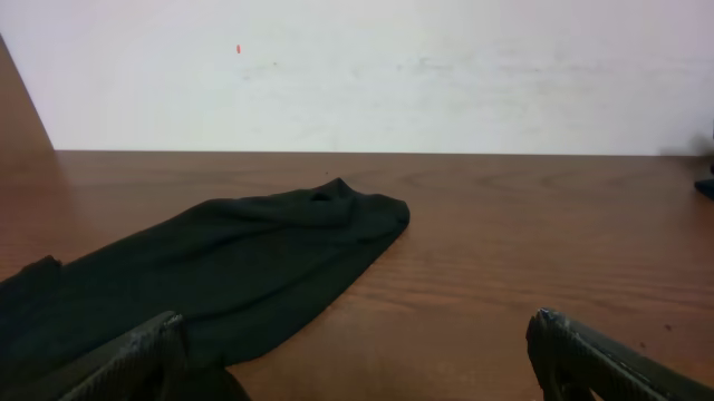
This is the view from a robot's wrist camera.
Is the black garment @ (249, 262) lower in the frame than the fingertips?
No.
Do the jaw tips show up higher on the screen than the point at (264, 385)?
Yes.
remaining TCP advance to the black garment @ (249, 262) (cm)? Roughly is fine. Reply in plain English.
Looking down the gripper's axis, the fingertips are behind the black garment @ (249, 262) by 22 centimetres.
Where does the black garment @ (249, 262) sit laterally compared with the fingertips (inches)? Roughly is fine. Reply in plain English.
Measured sideways from the fingers, the position of the black garment @ (249, 262) is 4 inches to the left.
